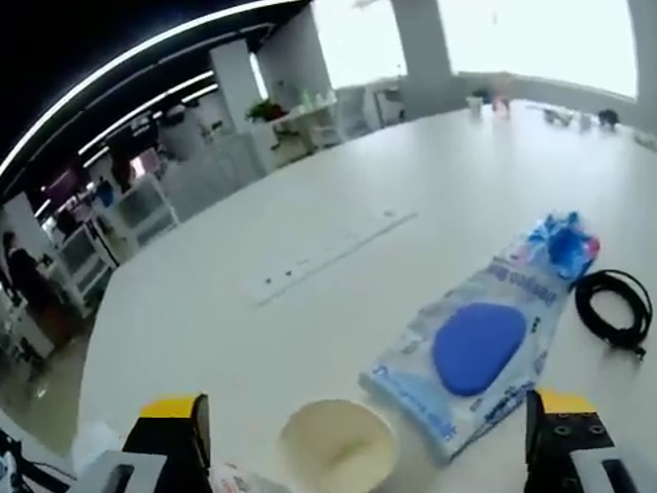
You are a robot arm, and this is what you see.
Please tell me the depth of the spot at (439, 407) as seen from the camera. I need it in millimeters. That's 186 mm.
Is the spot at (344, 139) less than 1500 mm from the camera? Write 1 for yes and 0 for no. 0
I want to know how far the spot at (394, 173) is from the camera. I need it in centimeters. The camera is 62.9 cm from the spot at (394, 173).
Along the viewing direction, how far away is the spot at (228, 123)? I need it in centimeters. That's 479.0 cm.
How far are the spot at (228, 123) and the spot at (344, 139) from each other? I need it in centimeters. It comes to 333.6 cm.
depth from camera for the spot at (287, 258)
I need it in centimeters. It's roughly 45.9 cm from the lens.
